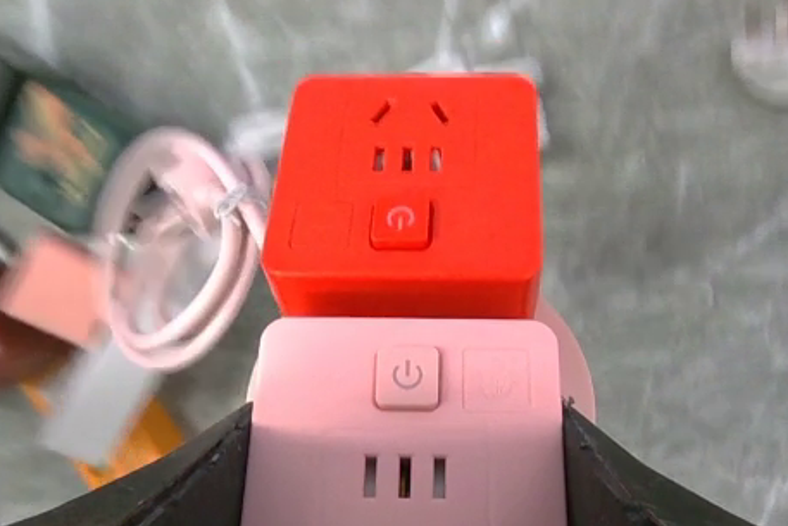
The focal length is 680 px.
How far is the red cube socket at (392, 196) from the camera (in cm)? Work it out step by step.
Physical size ≈ 5.7 cm
Endpoints: (273, 196), (540, 196)
Apparent size = 540 - 273 = 267 px
Depth = focal length × physical size / apparent size = 680 × 5.7 / 267 = 14.5 cm
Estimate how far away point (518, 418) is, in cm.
13.1
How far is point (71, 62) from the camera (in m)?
0.394
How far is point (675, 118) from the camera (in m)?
0.358
